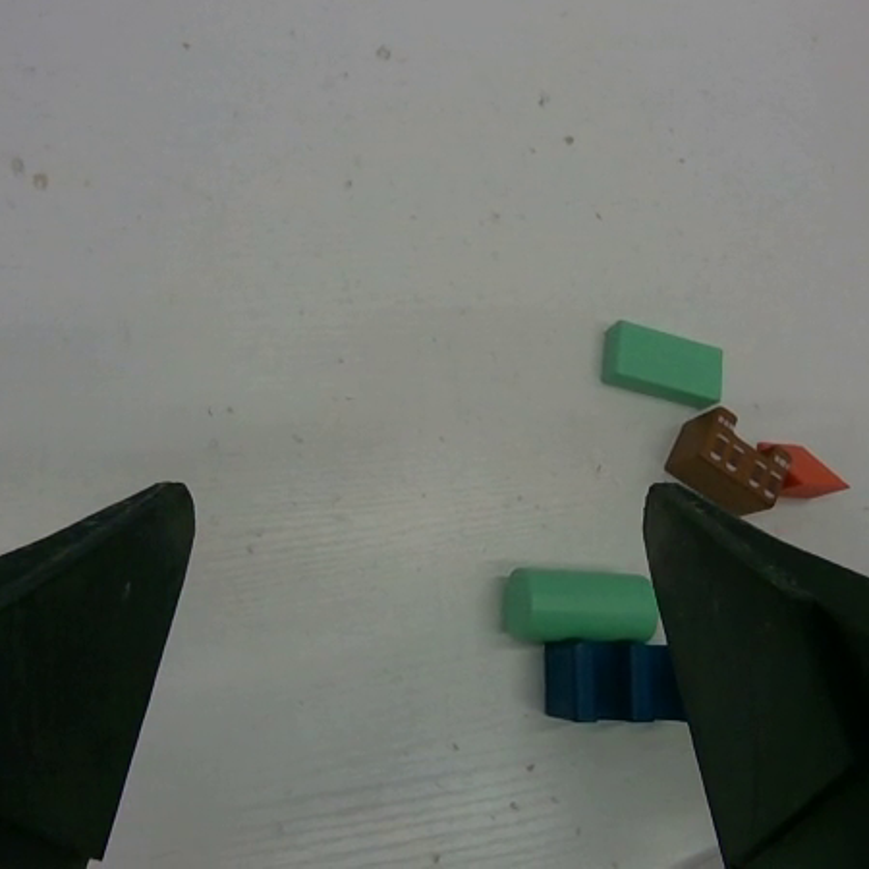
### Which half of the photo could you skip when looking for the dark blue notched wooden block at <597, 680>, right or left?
Left

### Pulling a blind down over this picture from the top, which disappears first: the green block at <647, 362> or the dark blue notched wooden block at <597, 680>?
The green block

